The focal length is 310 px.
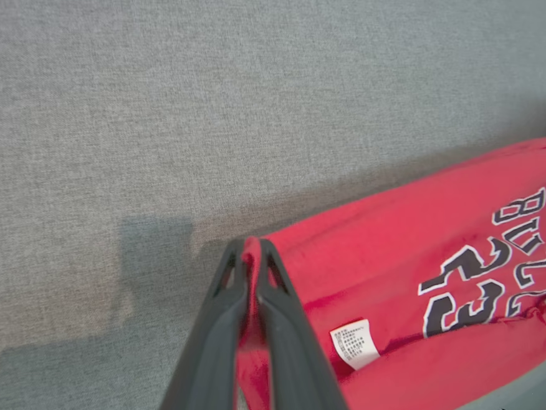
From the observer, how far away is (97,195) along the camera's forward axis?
0.154m

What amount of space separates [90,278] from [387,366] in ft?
0.591

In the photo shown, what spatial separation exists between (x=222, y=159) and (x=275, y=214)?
0.045 metres

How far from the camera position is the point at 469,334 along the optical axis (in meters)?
0.224

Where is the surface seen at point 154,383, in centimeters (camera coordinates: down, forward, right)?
(9.4, 15.8, -6.2)

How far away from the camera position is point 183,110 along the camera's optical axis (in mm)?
173

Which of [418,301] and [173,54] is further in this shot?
[418,301]

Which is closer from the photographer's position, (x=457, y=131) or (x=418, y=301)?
(x=418, y=301)

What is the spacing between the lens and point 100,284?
0.497 ft

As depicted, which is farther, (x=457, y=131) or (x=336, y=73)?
(x=457, y=131)

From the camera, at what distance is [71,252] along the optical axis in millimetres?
148

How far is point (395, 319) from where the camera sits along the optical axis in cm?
20.8

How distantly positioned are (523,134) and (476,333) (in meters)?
0.183

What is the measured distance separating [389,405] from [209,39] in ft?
0.817

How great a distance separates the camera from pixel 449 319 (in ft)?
0.738

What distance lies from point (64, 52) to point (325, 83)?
15.6cm

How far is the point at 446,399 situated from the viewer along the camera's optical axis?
213 mm

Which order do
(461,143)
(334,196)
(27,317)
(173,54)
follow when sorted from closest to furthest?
(27,317) < (173,54) < (334,196) < (461,143)

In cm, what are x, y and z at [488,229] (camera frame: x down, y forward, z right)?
(1.9, 24.2, 16.6)

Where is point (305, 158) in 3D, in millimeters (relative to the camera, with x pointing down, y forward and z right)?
(-30, 196, 20)

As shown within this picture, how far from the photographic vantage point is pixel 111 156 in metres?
0.158

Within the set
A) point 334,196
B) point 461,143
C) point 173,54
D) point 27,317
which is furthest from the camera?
point 461,143

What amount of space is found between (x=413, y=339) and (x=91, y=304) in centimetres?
20.2
